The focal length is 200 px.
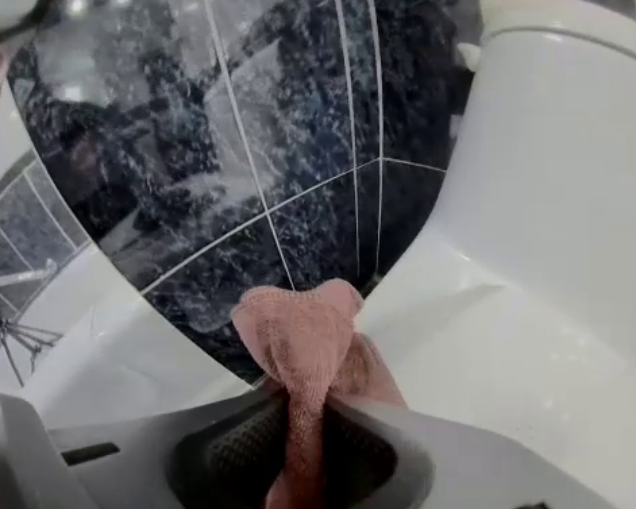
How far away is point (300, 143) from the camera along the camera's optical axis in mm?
323

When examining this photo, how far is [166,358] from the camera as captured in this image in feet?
0.95

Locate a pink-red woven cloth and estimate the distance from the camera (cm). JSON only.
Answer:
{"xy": [300, 328], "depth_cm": 10.2}

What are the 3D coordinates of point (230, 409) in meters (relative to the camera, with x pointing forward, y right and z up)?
(0.062, -0.035, -0.060)

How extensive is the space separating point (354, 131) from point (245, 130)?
236mm

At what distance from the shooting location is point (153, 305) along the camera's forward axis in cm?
24.1

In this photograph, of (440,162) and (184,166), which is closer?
(184,166)

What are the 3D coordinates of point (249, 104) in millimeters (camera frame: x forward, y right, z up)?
(241, -88, 204)

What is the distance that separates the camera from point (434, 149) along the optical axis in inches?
15.23

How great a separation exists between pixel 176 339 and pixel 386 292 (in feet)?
1.14

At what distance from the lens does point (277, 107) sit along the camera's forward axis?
26.9 cm

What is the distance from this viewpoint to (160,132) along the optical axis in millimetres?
182

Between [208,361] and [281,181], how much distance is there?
377mm

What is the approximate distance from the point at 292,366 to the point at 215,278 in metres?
0.26

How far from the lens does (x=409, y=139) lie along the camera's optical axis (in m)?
0.41

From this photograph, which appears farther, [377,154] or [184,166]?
[377,154]

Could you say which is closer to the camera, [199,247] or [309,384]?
[309,384]

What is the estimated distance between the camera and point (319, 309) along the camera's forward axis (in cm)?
11.2
